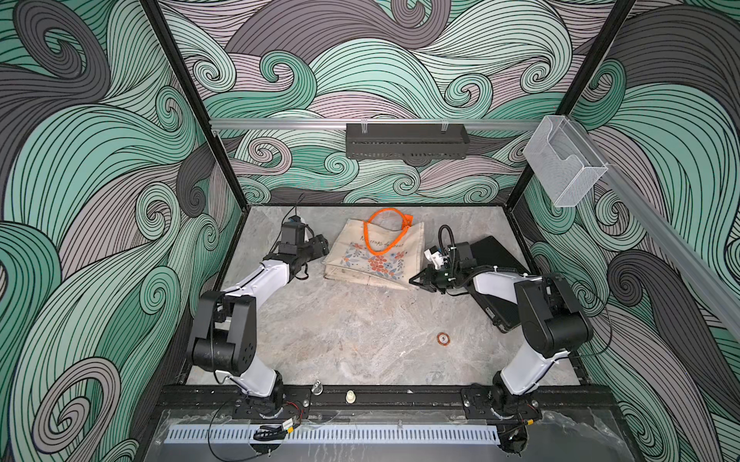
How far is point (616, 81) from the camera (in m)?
0.754
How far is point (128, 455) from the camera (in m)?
0.669
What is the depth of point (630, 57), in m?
0.719
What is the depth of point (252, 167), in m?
1.145
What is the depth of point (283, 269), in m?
0.637
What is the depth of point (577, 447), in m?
0.698
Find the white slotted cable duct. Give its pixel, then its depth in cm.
(286, 434), 70.8 cm
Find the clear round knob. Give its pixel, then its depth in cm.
(318, 389), 75.2 cm
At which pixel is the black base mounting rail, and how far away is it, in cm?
(306, 399), 75.5 cm
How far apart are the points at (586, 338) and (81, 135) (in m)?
1.022
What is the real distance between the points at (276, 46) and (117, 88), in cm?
41.1
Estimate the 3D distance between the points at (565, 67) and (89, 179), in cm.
126.4
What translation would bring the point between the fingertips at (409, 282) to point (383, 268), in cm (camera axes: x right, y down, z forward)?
-8.4, -3.6, 4.9
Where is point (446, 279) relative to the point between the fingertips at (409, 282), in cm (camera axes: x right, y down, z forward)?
9.1, -2.9, -10.7
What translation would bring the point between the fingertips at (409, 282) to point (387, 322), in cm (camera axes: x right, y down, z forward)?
-7.8, 12.5, -2.9
